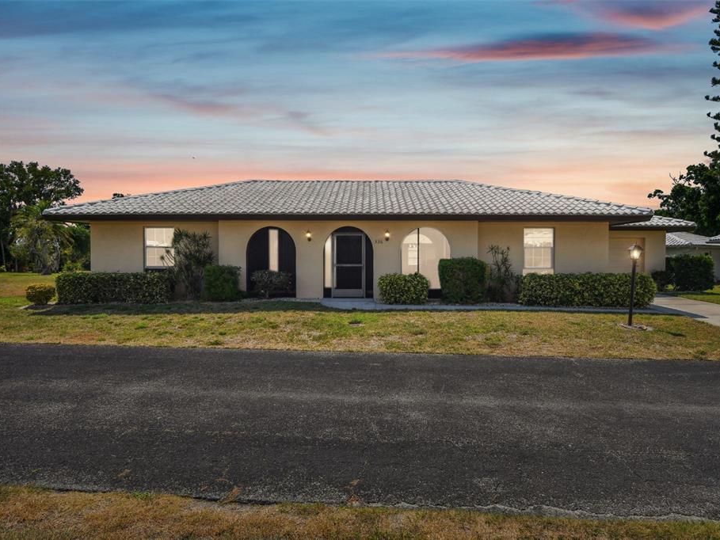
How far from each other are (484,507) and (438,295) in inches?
481

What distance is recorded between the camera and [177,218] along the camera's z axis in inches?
592

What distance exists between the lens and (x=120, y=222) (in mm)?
15781

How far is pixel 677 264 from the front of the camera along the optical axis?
19.6 meters

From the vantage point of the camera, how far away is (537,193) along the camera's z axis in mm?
16603

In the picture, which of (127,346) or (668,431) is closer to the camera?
(668,431)

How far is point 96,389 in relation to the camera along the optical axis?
6.46 metres

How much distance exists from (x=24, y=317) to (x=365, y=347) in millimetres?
9290

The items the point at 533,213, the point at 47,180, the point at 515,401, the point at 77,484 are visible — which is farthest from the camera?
the point at 47,180

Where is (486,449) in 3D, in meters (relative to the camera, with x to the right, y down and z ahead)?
(1.22, 1.72, 4.45)

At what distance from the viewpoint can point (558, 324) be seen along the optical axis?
10596 mm

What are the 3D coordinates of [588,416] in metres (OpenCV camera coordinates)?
(2.64, 1.70, 5.32)

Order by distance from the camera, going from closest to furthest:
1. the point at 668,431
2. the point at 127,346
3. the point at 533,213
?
the point at 668,431 < the point at 127,346 < the point at 533,213

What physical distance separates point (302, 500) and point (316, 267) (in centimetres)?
1181

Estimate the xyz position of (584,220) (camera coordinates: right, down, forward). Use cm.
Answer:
(703, -155, 1444)

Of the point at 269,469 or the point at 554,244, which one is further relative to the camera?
the point at 554,244

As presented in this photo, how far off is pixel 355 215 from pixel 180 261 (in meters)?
5.71

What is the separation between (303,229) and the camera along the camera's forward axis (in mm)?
15273

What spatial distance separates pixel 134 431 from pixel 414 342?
535 cm

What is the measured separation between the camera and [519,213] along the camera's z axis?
1401 cm

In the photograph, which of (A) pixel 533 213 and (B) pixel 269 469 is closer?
(B) pixel 269 469

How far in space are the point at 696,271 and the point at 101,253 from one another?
23.0 meters

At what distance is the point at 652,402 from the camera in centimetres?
580
